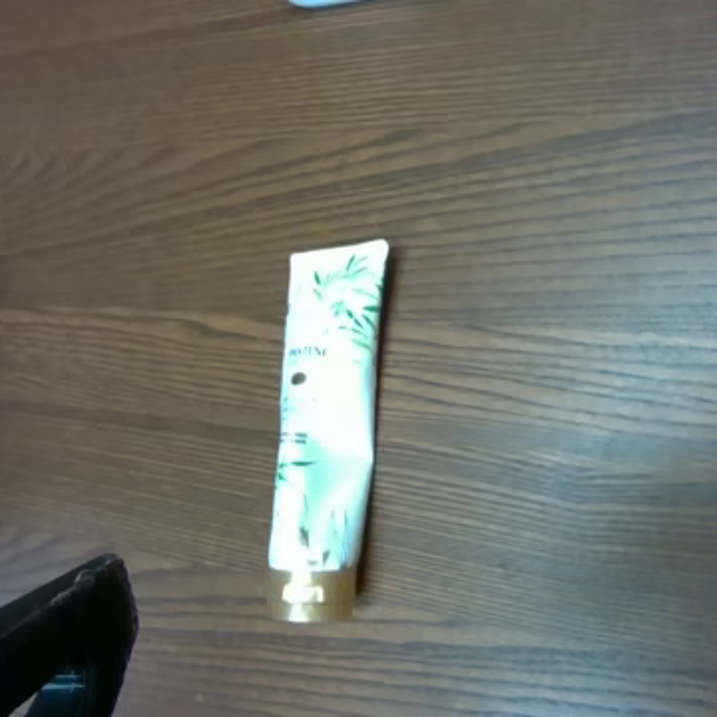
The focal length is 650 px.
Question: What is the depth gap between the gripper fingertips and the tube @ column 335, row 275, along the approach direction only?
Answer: The tube @ column 335, row 275 is 29.1 cm ahead.

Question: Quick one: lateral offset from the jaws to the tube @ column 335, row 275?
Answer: About 6.4 cm left, I think.

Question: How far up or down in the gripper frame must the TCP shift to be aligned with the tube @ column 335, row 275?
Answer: It's 4.3 cm down in the gripper's frame.

